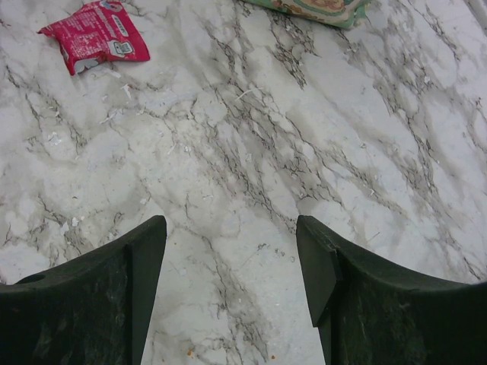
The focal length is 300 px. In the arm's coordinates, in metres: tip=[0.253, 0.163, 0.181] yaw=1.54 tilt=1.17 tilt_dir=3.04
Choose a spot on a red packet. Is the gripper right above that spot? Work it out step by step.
Red packet: at (95, 34)
Spot straight below the gripper: (209, 247)
Gap right in the image: about -0.131 m
Gap up in the image: about 0.227 m
Image right, in the arm's axes = (cos(yaw), sin(yaw)) = (cos(1.54), sin(1.54)) = (0.031, 1.000)
Image up, in the arm's axes = (-sin(yaw), cos(yaw)) = (-1.000, 0.031)
Move = gap right * image right + gap up * image up = -0.131 * (0.031, 1.000) + 0.227 * (-1.000, 0.031) = (-0.231, -0.124) m
Target = tip + move = (0.253, 0.163) + (-0.231, -0.124) = (0.022, 0.039) m
Distance to move = sqrt((-0.231)^2 + (-0.124)^2) = 0.262 m
Lined up (within 0.02 m)? 0.262 >= 0.02, so no
